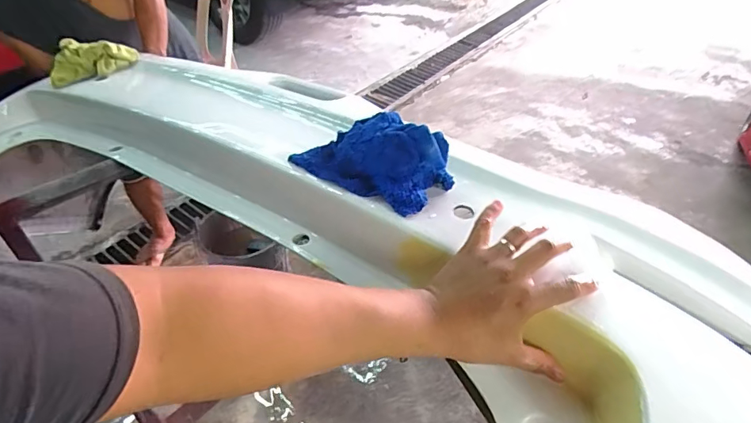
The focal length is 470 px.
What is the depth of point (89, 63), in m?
0.917
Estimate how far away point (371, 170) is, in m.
0.522
